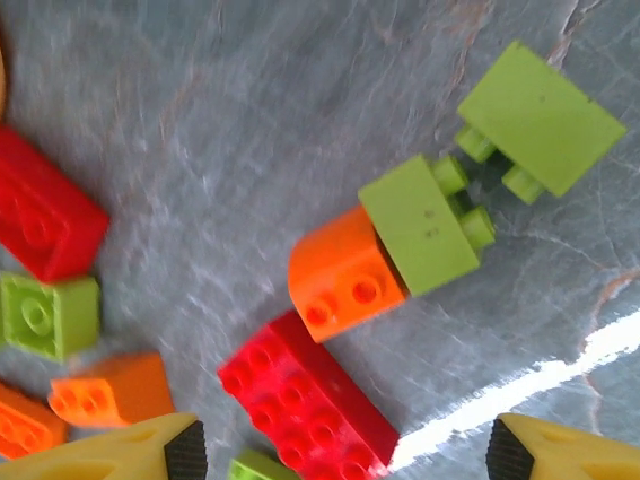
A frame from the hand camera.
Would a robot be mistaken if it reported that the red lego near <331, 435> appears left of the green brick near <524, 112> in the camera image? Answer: no
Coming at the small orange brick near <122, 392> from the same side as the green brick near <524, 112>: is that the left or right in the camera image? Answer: right
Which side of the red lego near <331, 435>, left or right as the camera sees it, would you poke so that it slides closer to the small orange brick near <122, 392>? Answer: right
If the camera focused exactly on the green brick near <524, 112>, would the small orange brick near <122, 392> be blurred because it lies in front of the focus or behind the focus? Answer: behind the focus
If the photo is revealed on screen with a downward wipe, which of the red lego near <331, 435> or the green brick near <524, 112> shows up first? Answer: the green brick
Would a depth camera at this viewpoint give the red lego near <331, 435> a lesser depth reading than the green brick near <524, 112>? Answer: no
